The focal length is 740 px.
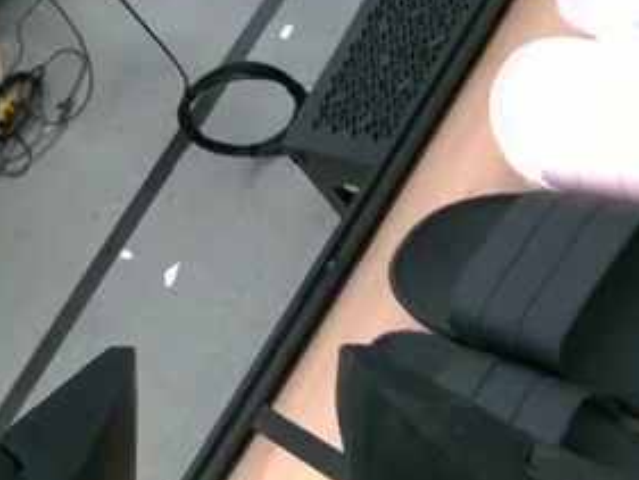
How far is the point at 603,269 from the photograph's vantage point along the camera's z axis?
14.59 inches

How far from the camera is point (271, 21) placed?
215.6 cm

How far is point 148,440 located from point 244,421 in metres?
1.220

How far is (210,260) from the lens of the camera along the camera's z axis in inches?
70.75

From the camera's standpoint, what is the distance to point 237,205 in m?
1.838

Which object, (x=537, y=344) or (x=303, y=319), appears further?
(x=303, y=319)

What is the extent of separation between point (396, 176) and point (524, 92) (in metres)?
0.110

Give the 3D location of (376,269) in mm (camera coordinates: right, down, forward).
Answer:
(36, 20, 522)

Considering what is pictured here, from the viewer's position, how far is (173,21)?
92.95 inches

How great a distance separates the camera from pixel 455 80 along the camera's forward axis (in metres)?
0.575

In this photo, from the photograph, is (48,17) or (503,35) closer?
(503,35)

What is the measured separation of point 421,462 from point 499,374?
29.6cm

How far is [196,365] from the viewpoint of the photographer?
5.469ft

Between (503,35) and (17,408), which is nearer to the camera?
(503,35)

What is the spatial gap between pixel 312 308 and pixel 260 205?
51.51 inches

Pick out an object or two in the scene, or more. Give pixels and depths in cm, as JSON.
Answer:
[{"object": "black slides", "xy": [635, 317], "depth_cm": 38.3}]

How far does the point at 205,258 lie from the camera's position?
1.800 meters

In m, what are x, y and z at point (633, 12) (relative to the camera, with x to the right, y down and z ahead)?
(0.175, -0.130, 0.464)
